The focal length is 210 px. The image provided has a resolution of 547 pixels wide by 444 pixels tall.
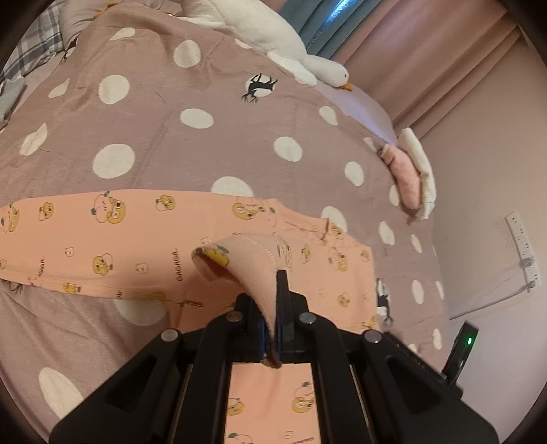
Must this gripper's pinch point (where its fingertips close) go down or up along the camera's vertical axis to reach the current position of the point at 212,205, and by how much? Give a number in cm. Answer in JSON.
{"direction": "up", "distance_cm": 5.9}

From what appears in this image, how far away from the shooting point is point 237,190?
0.32m

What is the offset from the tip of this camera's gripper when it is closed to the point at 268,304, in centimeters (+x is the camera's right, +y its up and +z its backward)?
(-0.2, -0.1, 4.3)

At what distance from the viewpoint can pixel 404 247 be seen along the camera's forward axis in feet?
1.68

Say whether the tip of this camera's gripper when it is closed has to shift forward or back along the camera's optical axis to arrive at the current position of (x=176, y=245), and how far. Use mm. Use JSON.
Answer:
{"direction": "forward", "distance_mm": 95}

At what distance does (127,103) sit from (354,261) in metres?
0.53

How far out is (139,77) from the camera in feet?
0.93

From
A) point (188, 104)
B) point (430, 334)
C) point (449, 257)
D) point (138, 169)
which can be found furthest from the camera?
point (449, 257)

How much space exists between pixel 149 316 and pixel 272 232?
0.20 metres

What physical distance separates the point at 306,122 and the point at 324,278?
366 millimetres

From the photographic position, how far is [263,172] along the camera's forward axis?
1.210ft

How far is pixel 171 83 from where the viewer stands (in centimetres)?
32.9

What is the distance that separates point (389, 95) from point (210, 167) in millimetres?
1330

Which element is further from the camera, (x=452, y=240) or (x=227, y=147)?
(x=452, y=240)

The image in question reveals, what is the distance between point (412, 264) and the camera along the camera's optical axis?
1.639ft

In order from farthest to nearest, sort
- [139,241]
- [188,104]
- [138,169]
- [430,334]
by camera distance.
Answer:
[430,334] > [188,104] > [138,169] > [139,241]

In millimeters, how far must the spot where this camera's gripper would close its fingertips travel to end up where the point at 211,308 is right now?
121

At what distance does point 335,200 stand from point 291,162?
124mm

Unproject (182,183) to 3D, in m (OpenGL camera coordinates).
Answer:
(-0.131, 0.058, -0.275)

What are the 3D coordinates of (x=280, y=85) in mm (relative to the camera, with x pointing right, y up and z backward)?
(15, 343, -442)

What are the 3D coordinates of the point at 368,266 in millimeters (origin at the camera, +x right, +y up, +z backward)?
(186, -84, -385)

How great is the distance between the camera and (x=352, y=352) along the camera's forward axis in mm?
63

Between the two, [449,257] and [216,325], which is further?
[449,257]

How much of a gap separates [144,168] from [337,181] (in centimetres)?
40.4

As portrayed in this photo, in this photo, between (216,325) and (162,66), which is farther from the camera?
(162,66)

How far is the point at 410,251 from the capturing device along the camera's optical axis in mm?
525

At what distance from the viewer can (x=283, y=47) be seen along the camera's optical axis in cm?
49.3
